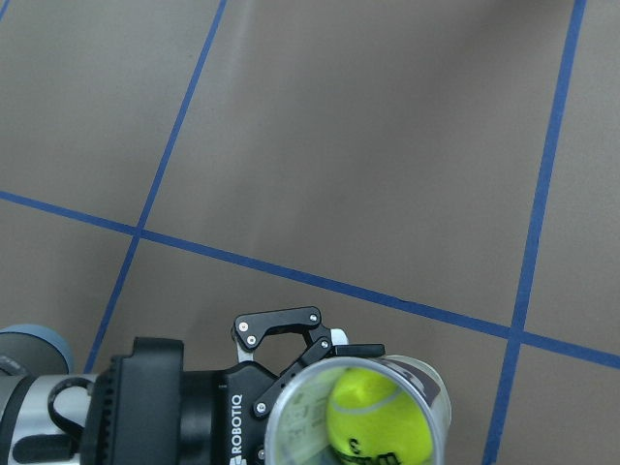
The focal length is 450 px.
Between point [445, 28] and point [46, 216], how much farther out is the latter?
=> Roughly 10.5cm farther from the camera.
depth check: point [337, 449] beyond point [213, 202]?
=> No
How far into the scene is point [97, 333], counting from the camera?
=> 49.8cm, roughly.
Quick sanity check: point [411, 160] more than 30cm out from the camera?
=> Yes
Tell me the distance between the camera and point [233, 228].
=> Somewhere near 47.8cm.
How far is point [46, 216] away from point [411, 160]?
=> My estimate is 45.5cm.
